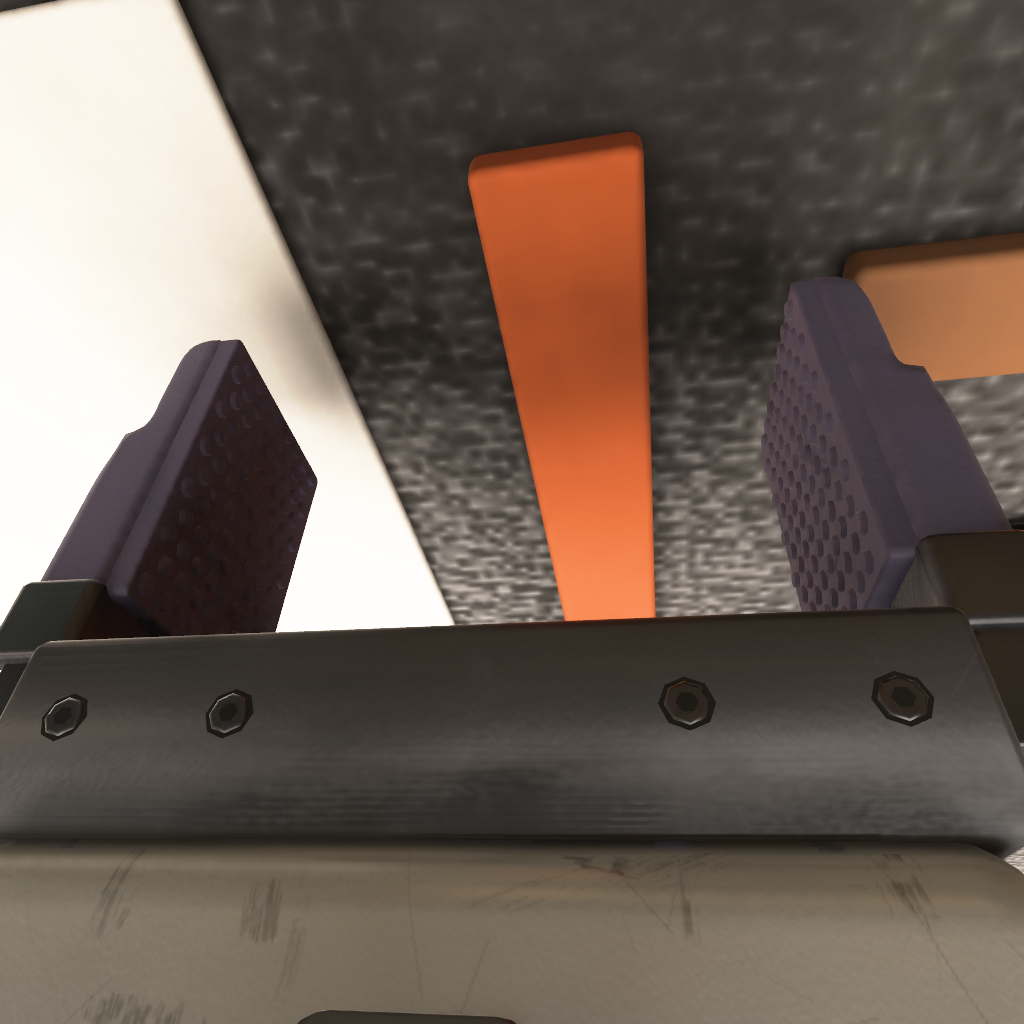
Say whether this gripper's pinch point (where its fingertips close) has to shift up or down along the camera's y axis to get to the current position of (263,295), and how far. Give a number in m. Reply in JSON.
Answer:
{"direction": "up", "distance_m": 0.020}

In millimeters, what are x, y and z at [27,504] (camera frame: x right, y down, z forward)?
(-131, -2, 190)

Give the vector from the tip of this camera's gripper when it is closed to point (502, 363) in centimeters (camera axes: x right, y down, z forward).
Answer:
(-0.3, -1.0, 2.0)

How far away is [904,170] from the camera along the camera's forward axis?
0.378ft

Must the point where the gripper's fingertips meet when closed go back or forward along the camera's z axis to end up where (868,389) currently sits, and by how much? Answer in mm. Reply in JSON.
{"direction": "back", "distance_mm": 39}

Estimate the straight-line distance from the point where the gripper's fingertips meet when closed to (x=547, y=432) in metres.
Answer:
0.03

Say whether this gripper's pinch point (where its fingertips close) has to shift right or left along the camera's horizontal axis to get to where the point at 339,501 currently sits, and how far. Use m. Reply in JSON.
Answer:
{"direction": "left", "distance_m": 0.046}

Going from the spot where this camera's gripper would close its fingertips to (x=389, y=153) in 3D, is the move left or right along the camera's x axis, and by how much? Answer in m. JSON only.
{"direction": "left", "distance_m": 0.021}

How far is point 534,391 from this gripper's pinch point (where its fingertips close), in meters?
0.02

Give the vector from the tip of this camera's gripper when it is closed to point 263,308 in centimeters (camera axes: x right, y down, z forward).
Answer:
(-5.0, -1.9, 0.8)

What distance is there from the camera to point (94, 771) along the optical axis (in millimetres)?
66

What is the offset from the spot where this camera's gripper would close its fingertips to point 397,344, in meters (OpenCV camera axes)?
(-0.025, -0.014, 0.017)

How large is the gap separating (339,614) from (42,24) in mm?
165

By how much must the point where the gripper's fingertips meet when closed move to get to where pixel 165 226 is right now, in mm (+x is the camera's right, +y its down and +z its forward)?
(-63, -29, -4)

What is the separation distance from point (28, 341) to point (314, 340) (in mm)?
61

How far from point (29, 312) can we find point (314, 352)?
0.06 metres

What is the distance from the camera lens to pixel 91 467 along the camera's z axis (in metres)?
0.18

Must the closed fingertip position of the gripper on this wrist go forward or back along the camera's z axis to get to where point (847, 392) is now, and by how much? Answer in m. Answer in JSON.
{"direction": "back", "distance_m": 0.038}

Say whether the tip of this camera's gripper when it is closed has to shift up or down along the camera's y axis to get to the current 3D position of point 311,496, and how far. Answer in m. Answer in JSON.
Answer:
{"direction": "down", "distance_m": 0.018}

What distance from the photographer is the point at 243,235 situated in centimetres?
12.6
